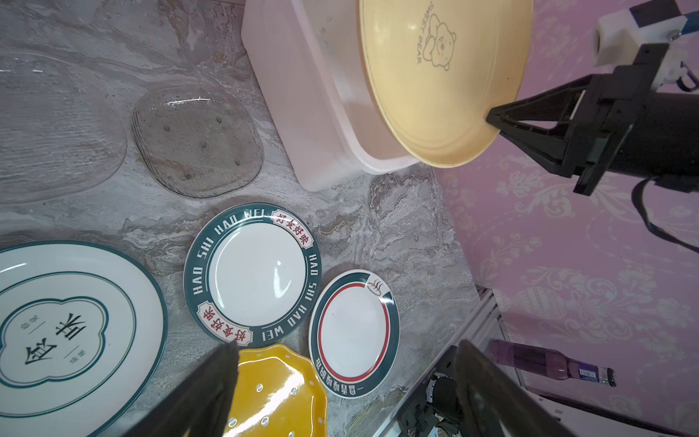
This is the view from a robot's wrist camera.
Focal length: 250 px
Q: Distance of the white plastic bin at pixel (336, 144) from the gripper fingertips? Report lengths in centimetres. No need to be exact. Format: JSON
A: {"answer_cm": 22}
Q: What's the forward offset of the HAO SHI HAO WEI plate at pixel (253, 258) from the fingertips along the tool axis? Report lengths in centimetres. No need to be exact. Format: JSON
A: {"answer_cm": 22}
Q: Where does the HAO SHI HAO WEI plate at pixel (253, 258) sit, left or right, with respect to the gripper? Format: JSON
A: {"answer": "left"}
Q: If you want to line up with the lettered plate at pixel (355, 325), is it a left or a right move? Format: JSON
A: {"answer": "right"}
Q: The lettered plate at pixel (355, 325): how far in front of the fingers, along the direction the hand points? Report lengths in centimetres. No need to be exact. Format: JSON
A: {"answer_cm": 23}
